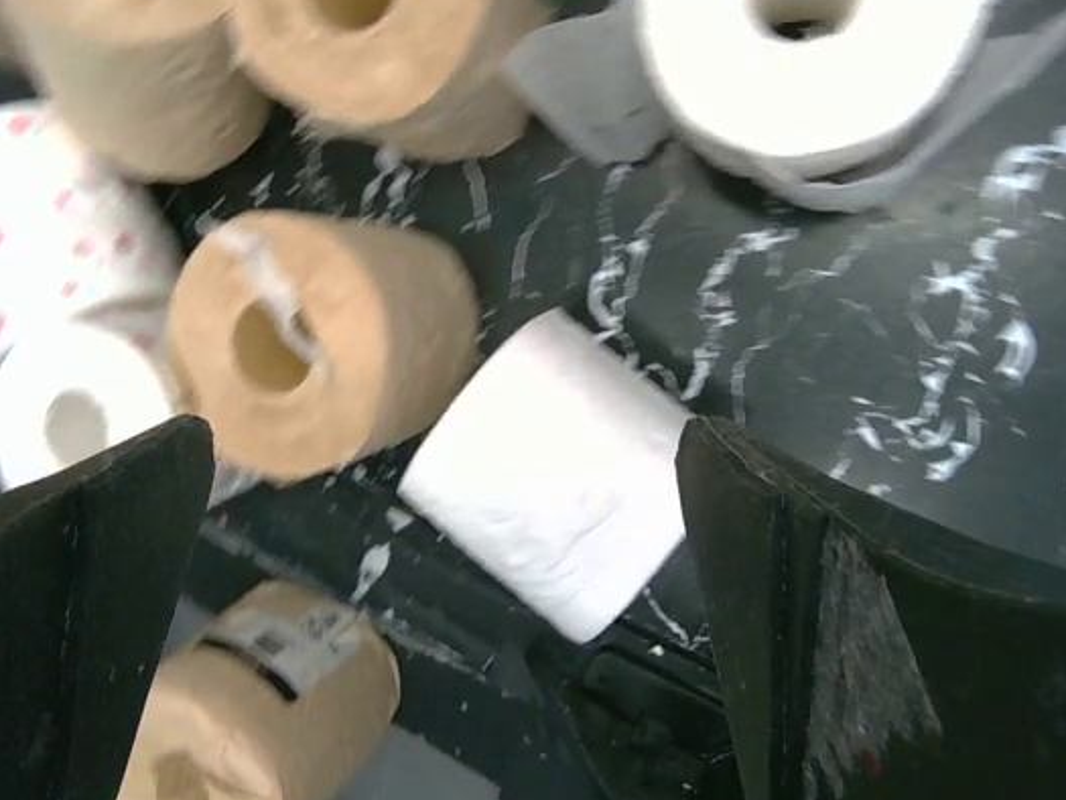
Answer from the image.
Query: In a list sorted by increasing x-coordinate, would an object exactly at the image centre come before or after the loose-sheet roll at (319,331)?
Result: after
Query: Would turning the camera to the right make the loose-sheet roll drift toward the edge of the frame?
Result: yes
